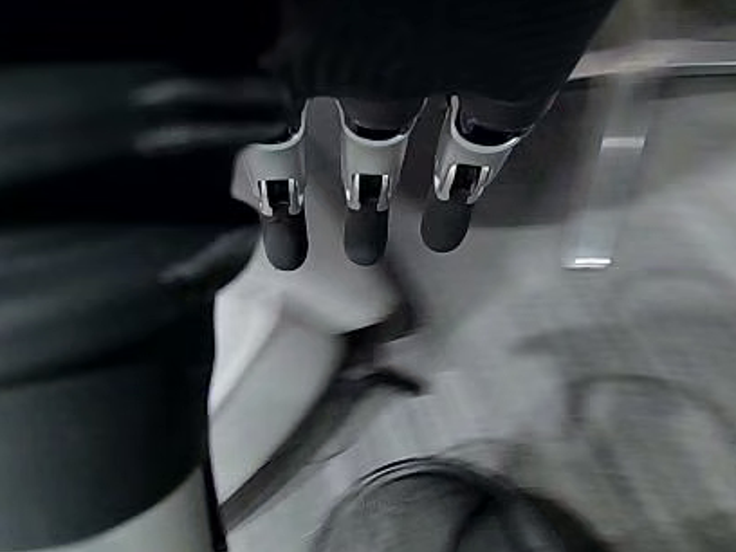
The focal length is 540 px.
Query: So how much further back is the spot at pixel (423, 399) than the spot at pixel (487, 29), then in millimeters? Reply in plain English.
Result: About 608 millimetres further away.
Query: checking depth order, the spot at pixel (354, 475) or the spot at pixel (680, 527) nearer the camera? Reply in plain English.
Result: The spot at pixel (680, 527) is nearer.
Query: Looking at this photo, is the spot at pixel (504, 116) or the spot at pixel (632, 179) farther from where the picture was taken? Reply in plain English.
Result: The spot at pixel (632, 179), I'd say.
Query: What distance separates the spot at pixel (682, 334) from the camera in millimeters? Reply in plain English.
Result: About 549 millimetres.
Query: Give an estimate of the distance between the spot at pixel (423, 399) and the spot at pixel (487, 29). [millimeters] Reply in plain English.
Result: About 638 millimetres.
